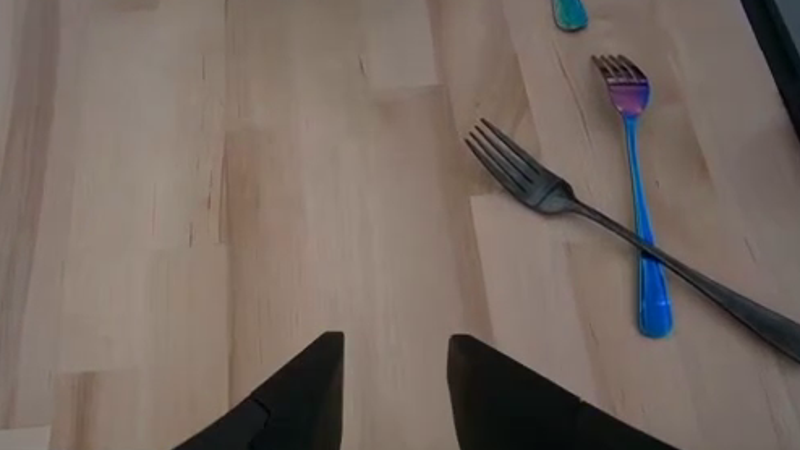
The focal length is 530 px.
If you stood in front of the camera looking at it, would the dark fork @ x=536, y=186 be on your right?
no

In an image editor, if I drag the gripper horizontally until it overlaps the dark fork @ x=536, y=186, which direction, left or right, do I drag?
right

